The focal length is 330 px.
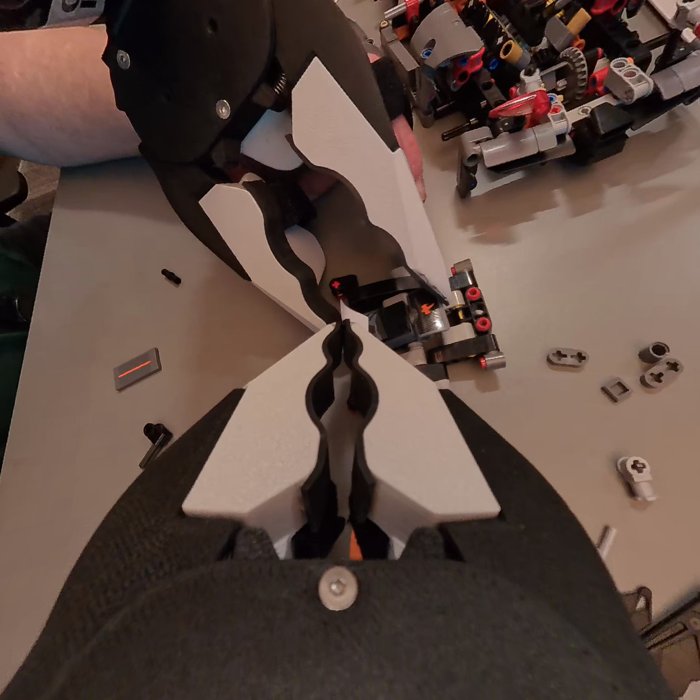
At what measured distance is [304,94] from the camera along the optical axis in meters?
0.122

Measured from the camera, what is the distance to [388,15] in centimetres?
23.0

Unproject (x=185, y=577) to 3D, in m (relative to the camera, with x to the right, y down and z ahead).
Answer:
(-0.025, 0.034, 0.049)

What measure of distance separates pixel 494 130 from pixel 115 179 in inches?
11.86

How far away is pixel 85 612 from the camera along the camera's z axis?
1.89 inches

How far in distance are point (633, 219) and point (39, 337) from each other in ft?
1.260

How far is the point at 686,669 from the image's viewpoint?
111mm

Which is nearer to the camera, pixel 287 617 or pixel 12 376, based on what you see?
pixel 287 617

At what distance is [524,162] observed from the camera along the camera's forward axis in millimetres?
170

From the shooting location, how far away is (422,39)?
18.9cm

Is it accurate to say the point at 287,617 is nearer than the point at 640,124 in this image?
Yes

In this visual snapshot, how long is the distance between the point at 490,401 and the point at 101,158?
360 millimetres

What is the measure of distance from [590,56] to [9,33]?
1.212ft

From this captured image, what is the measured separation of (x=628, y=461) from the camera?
130 millimetres

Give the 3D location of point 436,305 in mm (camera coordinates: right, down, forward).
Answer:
(39, -20, 152)

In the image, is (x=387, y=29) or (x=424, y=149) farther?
(x=387, y=29)

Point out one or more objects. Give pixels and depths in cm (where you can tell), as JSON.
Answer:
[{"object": "big half-built lego car", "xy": [547, 67]}, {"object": "grey table", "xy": [590, 282], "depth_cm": 16.4}]

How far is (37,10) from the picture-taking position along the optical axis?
0.299 ft
